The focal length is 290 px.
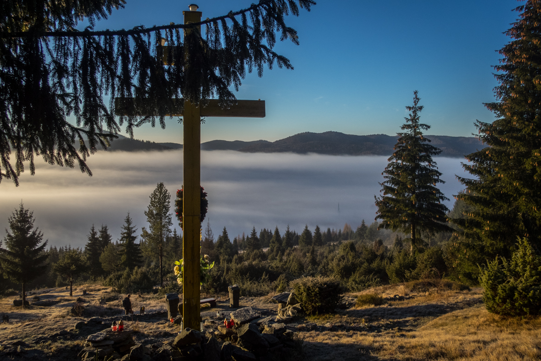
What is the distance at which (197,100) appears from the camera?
320 cm

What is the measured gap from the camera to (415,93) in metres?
22.0

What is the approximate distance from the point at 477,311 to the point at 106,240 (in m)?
42.6

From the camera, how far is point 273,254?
1310 inches

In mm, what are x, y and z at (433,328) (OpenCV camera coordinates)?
(3586, 3262, 6488)

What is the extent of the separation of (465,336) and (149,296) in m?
15.5

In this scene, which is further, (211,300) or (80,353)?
(211,300)

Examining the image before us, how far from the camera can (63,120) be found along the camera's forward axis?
115 inches

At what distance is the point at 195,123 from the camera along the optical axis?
5094mm

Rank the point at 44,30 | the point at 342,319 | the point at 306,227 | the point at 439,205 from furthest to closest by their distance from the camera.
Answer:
the point at 306,227 > the point at 439,205 > the point at 342,319 > the point at 44,30

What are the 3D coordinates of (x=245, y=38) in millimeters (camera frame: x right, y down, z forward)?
(-279, -1575, 3264)

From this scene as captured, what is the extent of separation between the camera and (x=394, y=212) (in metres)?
22.2

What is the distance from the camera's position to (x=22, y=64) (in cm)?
265

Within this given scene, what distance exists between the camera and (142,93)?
3070mm

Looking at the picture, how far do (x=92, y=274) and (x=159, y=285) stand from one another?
1660 cm

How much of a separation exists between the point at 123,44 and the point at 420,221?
22.4 metres

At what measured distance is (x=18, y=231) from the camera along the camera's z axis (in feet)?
68.5

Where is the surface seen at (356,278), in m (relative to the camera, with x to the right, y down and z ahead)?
(5.16, 5.91, 17.73)

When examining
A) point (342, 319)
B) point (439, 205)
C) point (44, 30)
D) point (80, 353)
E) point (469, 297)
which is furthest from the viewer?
point (439, 205)

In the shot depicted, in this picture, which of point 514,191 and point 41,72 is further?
point 514,191

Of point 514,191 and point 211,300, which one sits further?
point 514,191

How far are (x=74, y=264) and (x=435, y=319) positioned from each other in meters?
26.0

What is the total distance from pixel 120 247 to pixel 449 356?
46.0m
